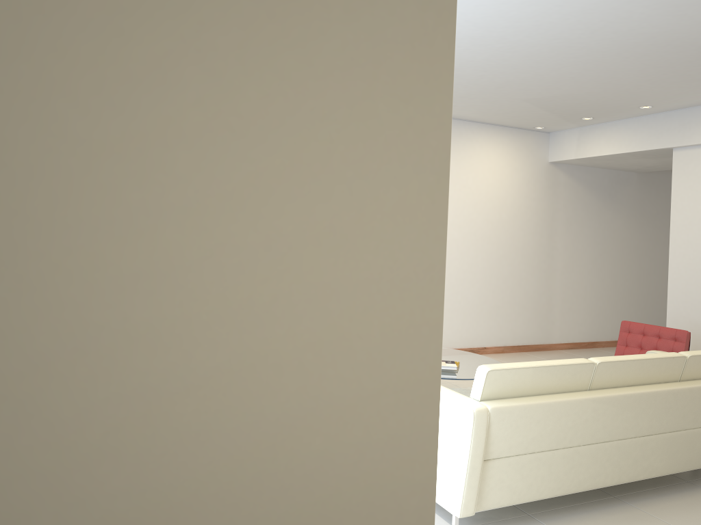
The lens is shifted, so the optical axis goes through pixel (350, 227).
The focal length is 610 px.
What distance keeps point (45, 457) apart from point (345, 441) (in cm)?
45

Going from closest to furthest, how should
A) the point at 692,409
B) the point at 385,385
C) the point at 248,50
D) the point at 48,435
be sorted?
the point at 48,435
the point at 248,50
the point at 385,385
the point at 692,409

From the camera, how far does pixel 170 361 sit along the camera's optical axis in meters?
0.88

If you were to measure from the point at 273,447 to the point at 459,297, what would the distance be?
24.4 feet

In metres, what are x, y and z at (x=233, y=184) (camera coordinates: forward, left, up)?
(0.92, 0.18, 0.06)

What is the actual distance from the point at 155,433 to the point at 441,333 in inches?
19.8

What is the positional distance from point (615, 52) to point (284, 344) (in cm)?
501

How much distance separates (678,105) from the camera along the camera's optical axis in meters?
6.84

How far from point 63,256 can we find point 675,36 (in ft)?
16.4

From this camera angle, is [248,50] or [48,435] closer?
[48,435]

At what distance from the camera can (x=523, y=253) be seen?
867cm

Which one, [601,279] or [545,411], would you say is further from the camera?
[601,279]

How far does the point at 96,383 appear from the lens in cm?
84

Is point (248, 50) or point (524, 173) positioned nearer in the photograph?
point (248, 50)

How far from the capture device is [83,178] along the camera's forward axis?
829mm

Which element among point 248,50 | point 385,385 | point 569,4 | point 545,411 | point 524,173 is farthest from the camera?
point 524,173

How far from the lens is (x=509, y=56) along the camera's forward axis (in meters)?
5.30

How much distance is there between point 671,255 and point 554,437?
4734 mm

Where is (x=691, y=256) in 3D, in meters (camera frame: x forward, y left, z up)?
(6.89, -3.88, -0.34)

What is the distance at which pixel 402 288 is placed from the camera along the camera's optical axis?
41.4 inches

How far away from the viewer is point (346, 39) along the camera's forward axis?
999mm

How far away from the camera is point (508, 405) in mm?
3109

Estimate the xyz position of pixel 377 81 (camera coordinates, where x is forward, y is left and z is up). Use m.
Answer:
(1.03, -0.05, 0.25)
